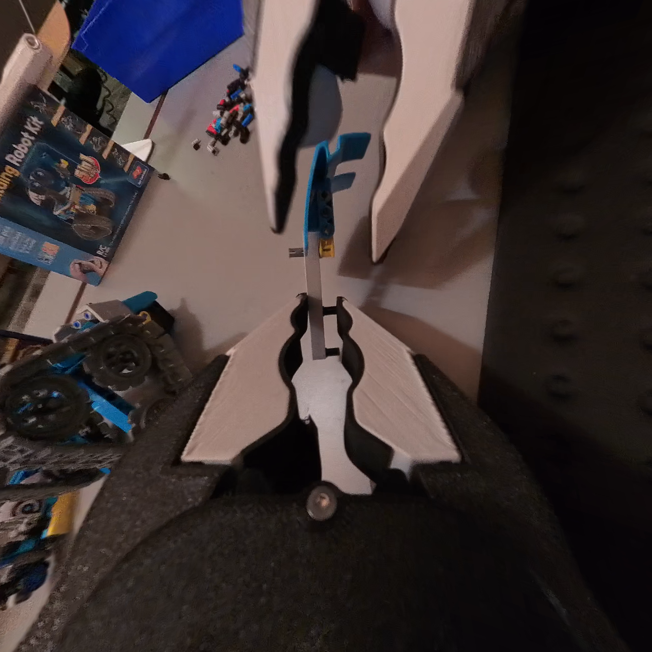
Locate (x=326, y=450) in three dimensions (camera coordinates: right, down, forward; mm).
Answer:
(0, 71, 155)

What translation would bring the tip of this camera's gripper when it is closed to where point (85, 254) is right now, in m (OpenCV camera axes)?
(-0.311, -0.078, 0.201)

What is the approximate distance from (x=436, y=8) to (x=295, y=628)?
0.152 metres

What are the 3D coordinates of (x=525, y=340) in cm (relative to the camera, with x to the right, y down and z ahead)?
(8.0, 0.6, 11.0)

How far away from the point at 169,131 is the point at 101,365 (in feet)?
1.326

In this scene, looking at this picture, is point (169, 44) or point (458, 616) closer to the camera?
point (458, 616)

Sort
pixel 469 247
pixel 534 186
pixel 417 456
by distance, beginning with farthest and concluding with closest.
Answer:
pixel 469 247, pixel 534 186, pixel 417 456

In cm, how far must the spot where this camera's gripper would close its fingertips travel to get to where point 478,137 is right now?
13.4

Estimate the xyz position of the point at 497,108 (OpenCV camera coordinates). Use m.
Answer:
(0.102, -0.130, 0.163)

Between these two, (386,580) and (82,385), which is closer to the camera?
(386,580)

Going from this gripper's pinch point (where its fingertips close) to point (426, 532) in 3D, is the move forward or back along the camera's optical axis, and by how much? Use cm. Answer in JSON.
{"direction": "back", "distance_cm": 10.5}

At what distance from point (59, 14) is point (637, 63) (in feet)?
1.740

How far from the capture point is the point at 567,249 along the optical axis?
11.1 centimetres

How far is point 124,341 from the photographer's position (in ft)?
0.590

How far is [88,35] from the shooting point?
0.386m

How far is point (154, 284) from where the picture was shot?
11.85 inches

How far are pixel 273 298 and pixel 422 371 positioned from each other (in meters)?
0.145

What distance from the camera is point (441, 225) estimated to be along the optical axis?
0.160 m

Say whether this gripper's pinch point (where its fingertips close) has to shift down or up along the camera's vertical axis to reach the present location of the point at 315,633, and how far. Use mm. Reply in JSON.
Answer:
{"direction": "down", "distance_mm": 57}

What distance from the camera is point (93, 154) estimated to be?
1.132 ft

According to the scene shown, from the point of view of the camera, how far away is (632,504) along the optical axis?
84 millimetres

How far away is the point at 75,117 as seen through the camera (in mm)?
328

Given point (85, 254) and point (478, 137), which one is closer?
point (478, 137)

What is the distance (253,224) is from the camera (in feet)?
0.808

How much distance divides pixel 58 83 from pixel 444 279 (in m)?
3.010

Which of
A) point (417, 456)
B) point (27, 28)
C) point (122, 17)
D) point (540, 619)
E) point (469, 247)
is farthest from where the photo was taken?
point (122, 17)

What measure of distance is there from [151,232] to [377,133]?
0.290 meters
